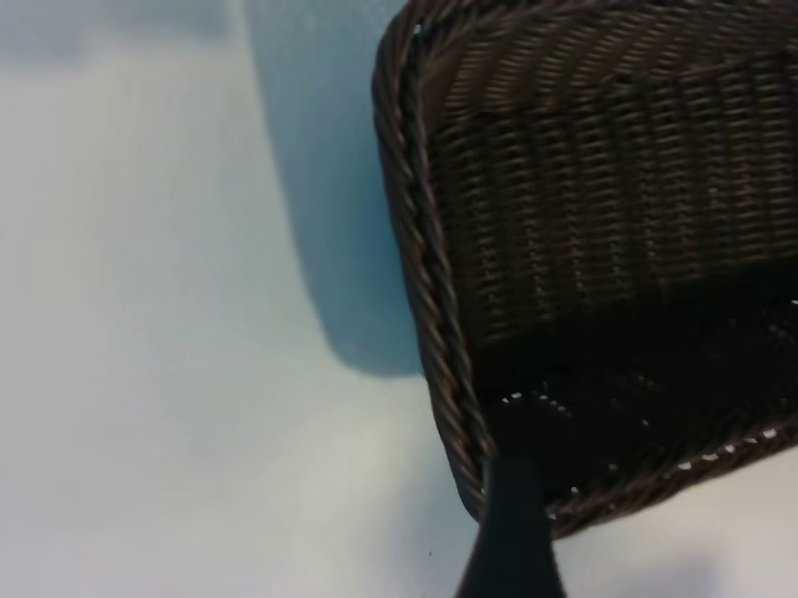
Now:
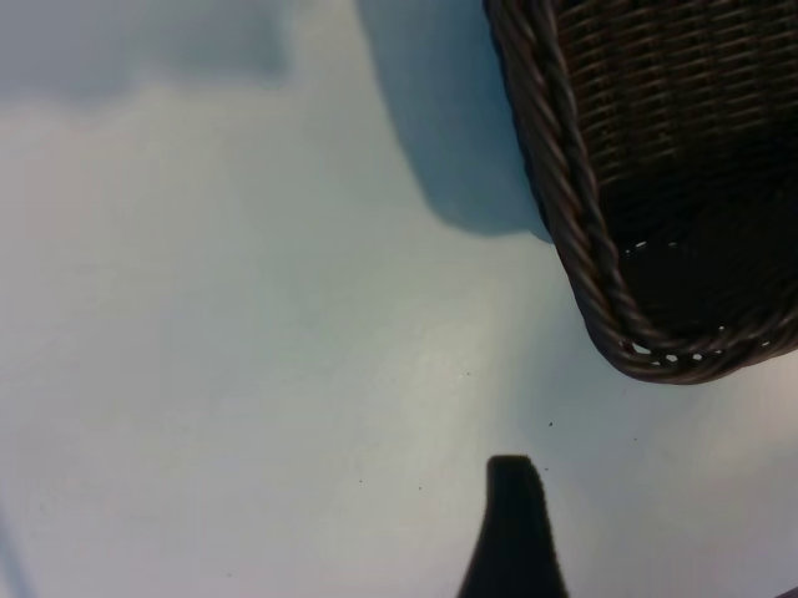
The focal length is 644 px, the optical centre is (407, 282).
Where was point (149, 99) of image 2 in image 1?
[74, 242]
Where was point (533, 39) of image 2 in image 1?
[423, 241]
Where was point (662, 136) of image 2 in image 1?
[541, 302]
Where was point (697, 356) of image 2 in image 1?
[552, 516]
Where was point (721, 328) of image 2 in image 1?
[574, 489]
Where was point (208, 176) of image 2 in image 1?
[124, 313]
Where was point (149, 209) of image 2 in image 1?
[61, 341]
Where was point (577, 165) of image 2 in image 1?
[456, 346]
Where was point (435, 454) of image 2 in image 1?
[322, 578]
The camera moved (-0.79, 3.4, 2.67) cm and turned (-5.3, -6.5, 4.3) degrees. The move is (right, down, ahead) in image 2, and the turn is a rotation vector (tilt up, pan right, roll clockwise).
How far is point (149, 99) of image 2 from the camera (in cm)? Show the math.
Same point in image 1: (74, 242)
Lens distortion: small
Without the rotation = (74, 242) rotated by (5.3, 6.5, -4.3) degrees = (155, 207)
Shift in y = 207 - 99 = 108 px
Pixels from centre = 207 - 282 = -75 px
Depth = (focal length * move down - pixels from centre * move ahead) / shift = (644 * 3.4 - (-75) * 2.67) / 108 = (2189.6 - (-200.25)) / 108 = 2389.85 / 108 = 22.1 cm
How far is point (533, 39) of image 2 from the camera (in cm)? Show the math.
Same point in image 1: (423, 241)
Lens distortion: small
Without the rotation = (423, 241) rotated by (5.3, 6.5, -4.3) degrees = (492, 176)
Shift in y = 176 - 39 = 137 px
Pixels from centre = 176 - 282 = -106 px
Depth = (focal length * move down - pixels from centre * move ahead) / shift = (644 * 3.4 - (-106) * 2.67) / 137 = (2189.6 - (-283.02)) / 137 = 2472.62 / 137 = 18.0 cm
